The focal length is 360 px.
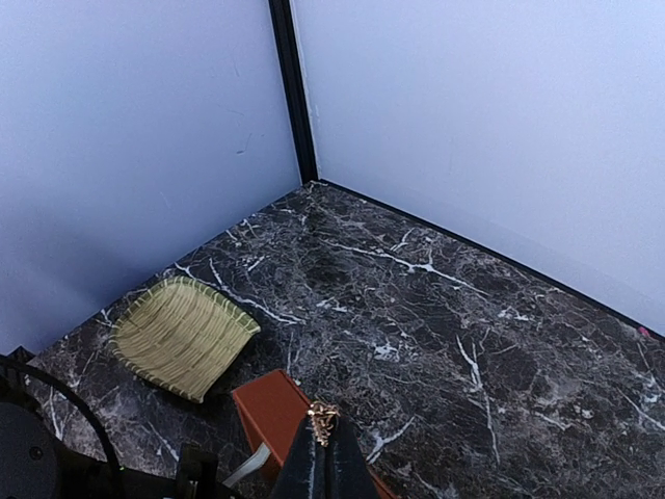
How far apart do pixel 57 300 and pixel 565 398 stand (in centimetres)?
79.1

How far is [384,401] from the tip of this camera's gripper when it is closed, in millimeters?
305

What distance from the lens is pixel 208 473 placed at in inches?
7.90

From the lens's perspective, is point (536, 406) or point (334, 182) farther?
point (334, 182)

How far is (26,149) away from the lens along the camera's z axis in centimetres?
39.9

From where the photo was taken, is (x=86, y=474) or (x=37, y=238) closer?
(x=86, y=474)

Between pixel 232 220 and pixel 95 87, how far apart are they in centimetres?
39.4

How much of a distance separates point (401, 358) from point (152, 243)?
0.494 metres

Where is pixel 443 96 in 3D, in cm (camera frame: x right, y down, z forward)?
(17.9, -22.9, 47.6)

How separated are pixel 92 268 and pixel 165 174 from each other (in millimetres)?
220

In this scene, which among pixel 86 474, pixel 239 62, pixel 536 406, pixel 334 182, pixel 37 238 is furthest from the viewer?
pixel 334 182

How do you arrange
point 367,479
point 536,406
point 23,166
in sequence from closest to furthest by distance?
point 367,479 → point 536,406 → point 23,166

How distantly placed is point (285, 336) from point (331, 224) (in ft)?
0.834

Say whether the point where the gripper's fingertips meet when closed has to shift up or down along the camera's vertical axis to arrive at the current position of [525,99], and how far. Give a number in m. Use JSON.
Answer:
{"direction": "up", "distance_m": 0.248}

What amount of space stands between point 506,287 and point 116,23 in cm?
72.0

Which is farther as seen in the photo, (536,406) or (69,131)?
(69,131)

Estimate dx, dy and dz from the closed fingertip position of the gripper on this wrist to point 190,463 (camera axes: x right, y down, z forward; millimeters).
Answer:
(-81, 78, 87)

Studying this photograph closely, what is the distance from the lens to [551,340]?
0.384m

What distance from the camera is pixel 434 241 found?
1.858 feet

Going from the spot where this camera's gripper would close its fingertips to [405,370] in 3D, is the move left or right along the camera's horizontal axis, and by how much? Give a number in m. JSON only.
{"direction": "right", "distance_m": 0.097}

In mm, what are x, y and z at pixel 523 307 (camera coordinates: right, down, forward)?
(276, 79, 434)

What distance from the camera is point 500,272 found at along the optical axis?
1.608ft

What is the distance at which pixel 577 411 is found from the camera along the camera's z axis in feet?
0.997

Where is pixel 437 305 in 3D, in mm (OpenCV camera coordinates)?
(156, 75, 464)

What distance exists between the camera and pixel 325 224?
646 millimetres

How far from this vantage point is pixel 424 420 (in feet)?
1.120

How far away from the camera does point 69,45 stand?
1.250 feet
